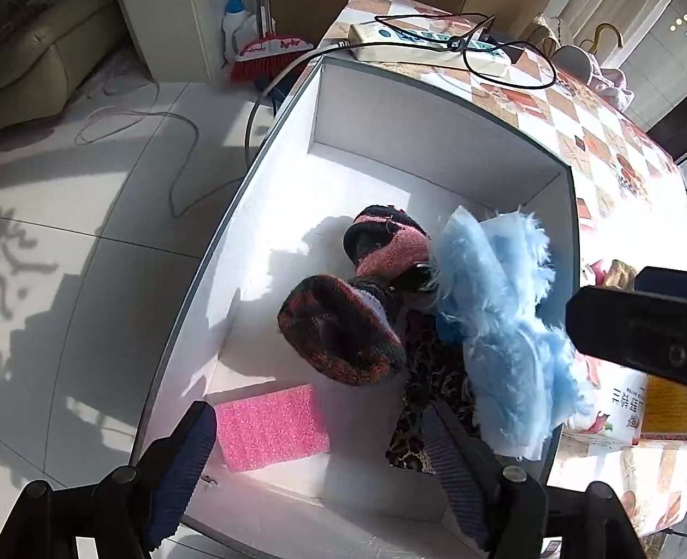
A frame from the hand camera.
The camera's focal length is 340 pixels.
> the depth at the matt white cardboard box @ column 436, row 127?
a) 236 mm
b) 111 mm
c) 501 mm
a
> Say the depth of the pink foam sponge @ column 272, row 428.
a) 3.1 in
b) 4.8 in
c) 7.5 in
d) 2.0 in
c
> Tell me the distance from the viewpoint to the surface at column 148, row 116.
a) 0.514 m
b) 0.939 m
b
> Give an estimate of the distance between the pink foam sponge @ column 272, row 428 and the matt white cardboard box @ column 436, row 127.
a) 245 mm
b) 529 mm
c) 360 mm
a
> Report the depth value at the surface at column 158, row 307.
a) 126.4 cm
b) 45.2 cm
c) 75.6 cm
c
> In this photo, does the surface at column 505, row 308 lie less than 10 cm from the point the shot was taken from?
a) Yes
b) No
b
